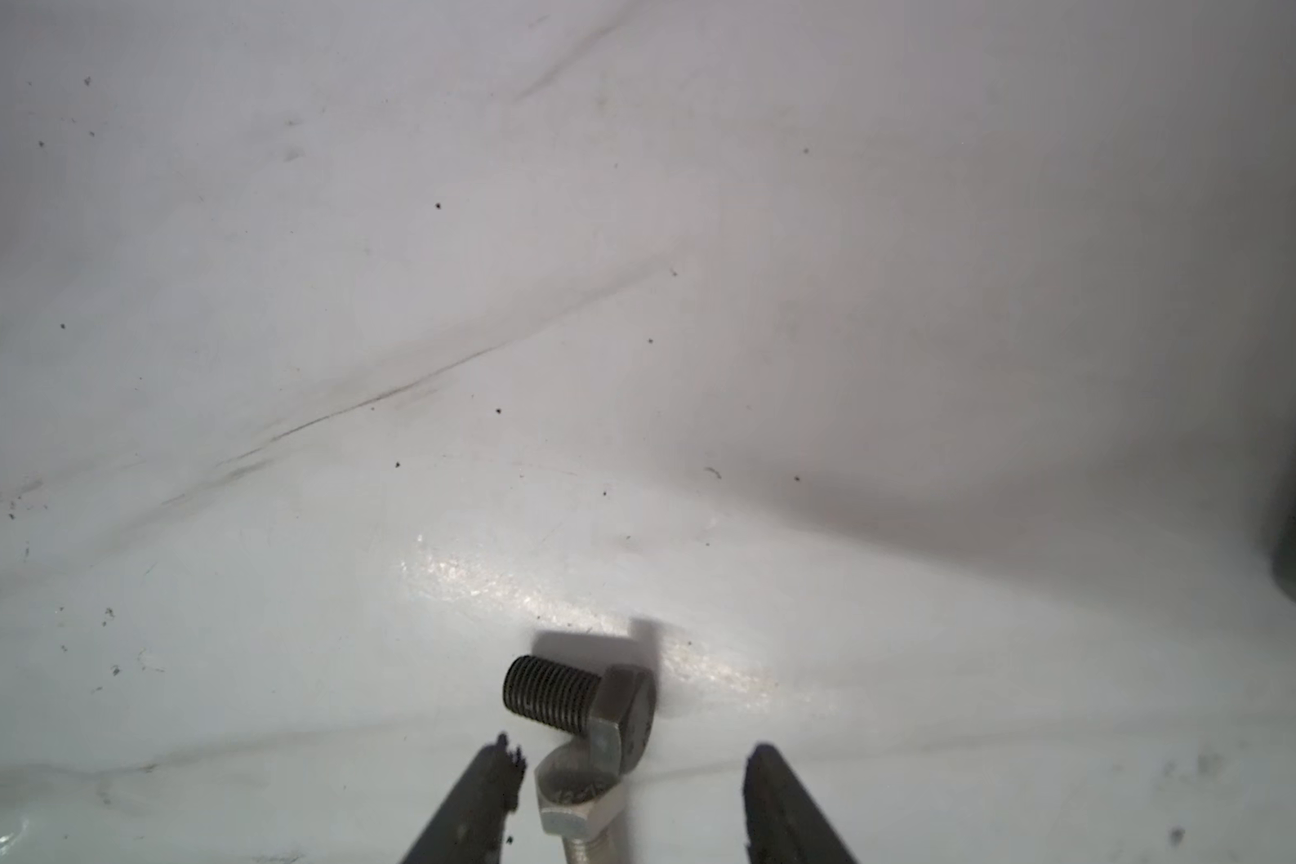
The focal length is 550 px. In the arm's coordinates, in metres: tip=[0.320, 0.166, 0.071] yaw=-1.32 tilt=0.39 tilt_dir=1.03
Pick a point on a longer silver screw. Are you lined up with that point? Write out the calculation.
Longer silver screw: pixel (588, 840)
Spot straight below the gripper: (677, 621)
Error right in the picture: about -0.019 m
Error up in the picture: about -0.051 m
Picture right, in the arm's axes = (cos(yaw), sin(yaw)) = (cos(-1.32), sin(-1.32)) = (0.248, -0.969)
Picture up, in the arm's axes = (-sin(yaw), cos(yaw)) = (0.969, 0.248)
Move = error right * picture right + error up * picture up = -0.019 * (0.248, -0.969) + (-0.051) * (0.969, 0.248) = (-0.054, 0.006) m
Goal = tip + move = (0.320, 0.166) + (-0.054, 0.006) = (0.266, 0.172) m
Distance to move = sqrt((-0.054)^2 + 0.006^2) = 0.054 m
Lined up (within 0.02 m)? 0.054 >= 0.02, so no
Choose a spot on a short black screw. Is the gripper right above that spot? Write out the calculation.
Short black screw: pixel (579, 704)
Spot straight below the gripper: (677, 621)
Error right in the picture: about -0.023 m
Error up in the picture: about -0.018 m
Picture right, in the arm's axes = (cos(yaw), sin(yaw)) = (cos(-1.32), sin(-1.32)) = (0.248, -0.969)
Picture up, in the arm's axes = (-sin(yaw), cos(yaw)) = (0.969, 0.248)
Move = error right * picture right + error up * picture up = -0.023 * (0.248, -0.969) + (-0.018) * (0.969, 0.248) = (-0.023, 0.018) m
Goal = tip + move = (0.320, 0.166) + (-0.023, 0.018) = (0.297, 0.184) m
Distance to move = sqrt((-0.023)^2 + 0.018^2) = 0.029 m
Lined up (within 0.02 m)? 0.029 >= 0.02, so no
